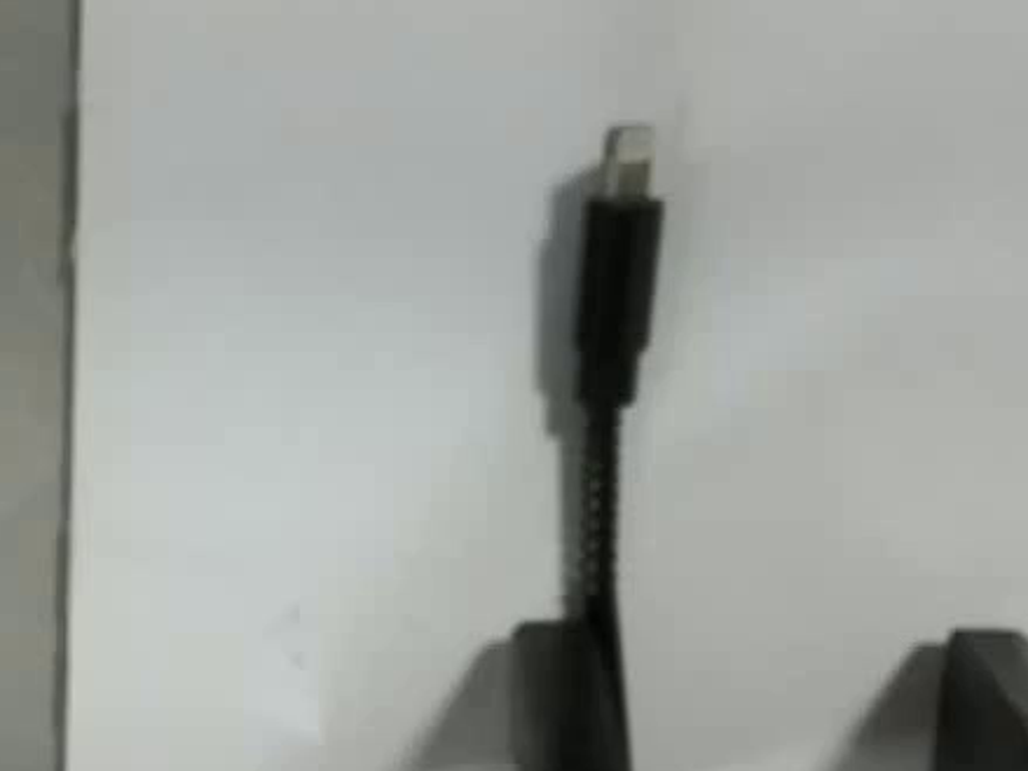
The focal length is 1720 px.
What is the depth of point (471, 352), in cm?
17.0
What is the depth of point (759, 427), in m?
0.17
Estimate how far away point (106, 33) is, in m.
0.17
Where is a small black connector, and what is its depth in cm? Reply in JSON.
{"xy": [619, 219], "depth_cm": 16.1}
